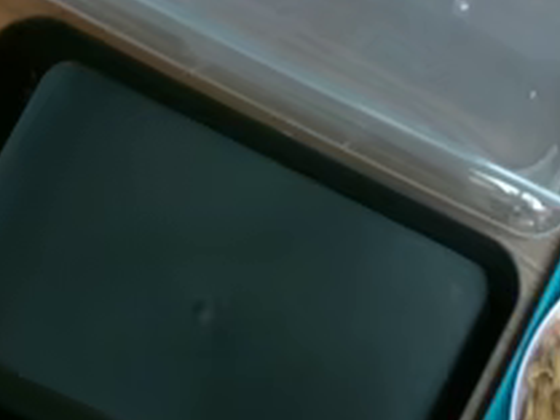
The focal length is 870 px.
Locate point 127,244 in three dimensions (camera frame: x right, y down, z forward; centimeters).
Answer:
(-7.3, 1.8, 45.2)

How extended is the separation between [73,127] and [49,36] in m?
0.046

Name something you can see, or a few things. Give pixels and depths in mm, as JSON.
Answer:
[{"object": "black tray", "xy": [170, 287], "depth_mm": 447}]

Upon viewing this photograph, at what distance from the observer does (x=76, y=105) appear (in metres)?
0.463

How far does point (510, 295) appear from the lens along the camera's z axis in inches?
16.54

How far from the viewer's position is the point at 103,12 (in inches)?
17.68

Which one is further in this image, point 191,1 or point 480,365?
point 191,1

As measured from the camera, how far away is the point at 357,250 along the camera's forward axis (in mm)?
437

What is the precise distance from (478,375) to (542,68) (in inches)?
6.33

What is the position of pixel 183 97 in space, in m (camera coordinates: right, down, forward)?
(-0.045, -0.055, 0.453)

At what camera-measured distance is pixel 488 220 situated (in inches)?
17.04

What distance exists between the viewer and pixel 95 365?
44.7 centimetres

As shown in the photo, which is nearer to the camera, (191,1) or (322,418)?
(322,418)

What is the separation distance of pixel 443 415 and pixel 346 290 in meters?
0.079

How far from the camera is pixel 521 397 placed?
40.4 centimetres

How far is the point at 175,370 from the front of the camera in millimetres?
442
